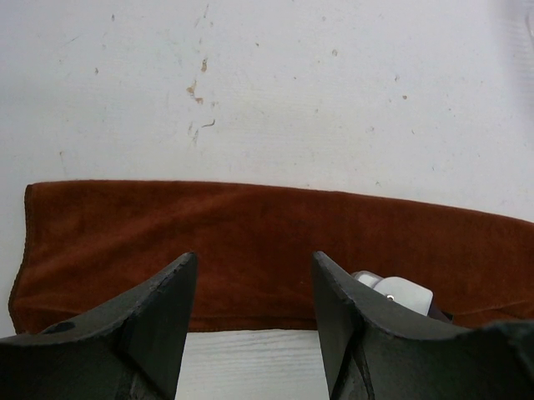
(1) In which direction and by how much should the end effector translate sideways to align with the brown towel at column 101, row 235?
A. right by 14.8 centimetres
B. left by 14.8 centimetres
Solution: B. left by 14.8 centimetres
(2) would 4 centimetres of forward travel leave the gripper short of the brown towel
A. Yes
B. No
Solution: A. Yes
